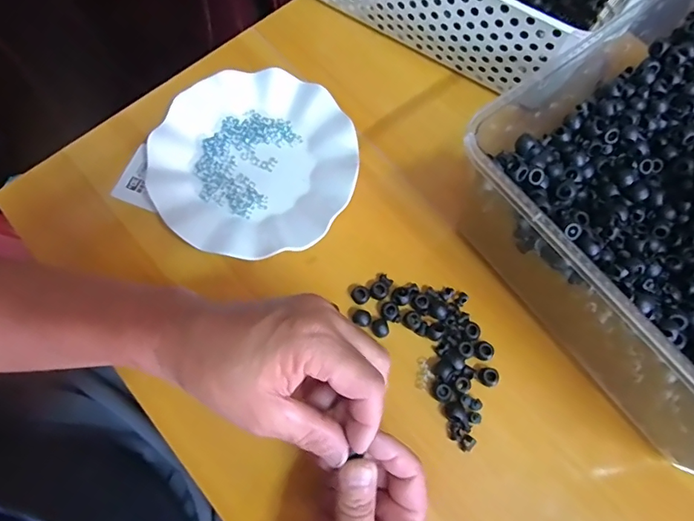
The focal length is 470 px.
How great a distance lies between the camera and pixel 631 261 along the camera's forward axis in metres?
0.335

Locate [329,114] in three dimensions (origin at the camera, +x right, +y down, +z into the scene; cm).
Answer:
(-1.6, -13.6, 43.4)

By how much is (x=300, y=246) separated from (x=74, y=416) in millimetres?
242

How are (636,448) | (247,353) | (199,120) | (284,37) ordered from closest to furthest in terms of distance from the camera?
(247,353) < (636,448) < (199,120) < (284,37)

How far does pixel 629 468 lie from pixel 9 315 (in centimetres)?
44.1

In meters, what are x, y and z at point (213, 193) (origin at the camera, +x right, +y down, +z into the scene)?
(-0.122, -0.060, 0.422)

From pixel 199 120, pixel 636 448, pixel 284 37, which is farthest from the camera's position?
pixel 284 37

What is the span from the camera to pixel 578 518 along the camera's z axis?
1.133ft

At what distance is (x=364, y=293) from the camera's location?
0.395m

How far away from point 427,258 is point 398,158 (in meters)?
0.103

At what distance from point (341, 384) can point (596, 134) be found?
0.951 feet

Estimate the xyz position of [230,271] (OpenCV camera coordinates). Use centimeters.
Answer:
(-10.1, 0.9, 40.0)

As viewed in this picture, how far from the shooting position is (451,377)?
0.370 metres

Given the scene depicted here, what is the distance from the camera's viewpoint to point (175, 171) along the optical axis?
0.423 meters

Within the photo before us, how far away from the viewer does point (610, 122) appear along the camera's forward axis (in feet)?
1.229

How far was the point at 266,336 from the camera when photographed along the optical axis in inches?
9.61

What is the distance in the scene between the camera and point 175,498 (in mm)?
420

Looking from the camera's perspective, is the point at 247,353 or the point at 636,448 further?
the point at 636,448

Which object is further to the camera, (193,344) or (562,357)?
(562,357)

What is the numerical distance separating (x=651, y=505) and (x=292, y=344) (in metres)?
0.310

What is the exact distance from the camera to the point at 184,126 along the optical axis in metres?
0.433

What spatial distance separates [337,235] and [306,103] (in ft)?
0.427

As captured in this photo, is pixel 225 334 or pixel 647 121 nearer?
pixel 225 334
